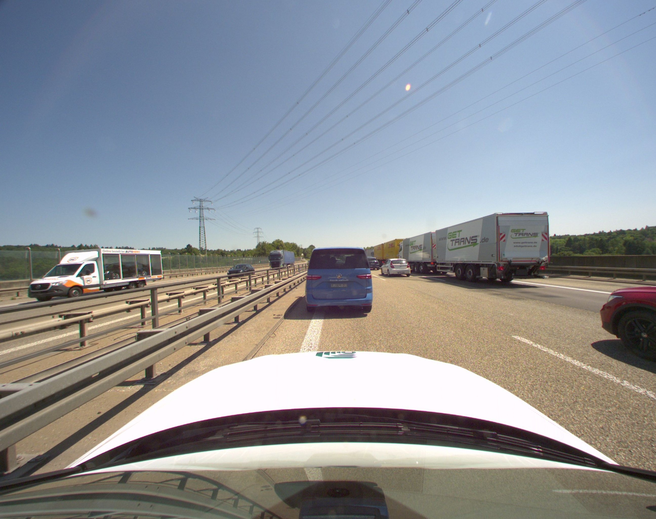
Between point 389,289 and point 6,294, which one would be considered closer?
point 389,289

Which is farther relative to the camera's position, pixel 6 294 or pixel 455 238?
pixel 6 294

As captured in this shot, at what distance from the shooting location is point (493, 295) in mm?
9385

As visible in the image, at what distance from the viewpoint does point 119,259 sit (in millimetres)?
17444

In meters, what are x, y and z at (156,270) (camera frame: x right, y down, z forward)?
(-15.25, 1.07, 21.21)

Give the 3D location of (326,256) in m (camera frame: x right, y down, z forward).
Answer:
(-0.17, -0.03, 6.59)

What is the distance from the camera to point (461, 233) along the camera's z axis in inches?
613

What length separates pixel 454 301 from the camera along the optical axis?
27.8 ft

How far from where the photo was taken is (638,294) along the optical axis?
3.67m

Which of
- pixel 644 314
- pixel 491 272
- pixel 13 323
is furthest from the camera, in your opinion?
pixel 491 272

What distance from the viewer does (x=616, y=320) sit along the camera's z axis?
3.99 meters

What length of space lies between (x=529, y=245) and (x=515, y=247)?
68cm

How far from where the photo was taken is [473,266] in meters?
14.4

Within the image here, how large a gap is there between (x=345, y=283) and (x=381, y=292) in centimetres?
506

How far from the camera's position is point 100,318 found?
4.85 m

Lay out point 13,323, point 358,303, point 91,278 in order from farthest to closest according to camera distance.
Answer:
point 91,278 → point 13,323 → point 358,303

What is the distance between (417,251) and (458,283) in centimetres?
1025

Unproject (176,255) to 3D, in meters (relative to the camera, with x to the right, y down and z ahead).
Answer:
(-23.63, -0.40, 37.20)

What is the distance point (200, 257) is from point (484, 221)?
1713 inches

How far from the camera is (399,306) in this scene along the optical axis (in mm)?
7740

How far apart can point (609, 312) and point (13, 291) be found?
97.4ft

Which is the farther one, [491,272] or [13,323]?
[491,272]

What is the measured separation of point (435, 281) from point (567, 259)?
36.1 feet
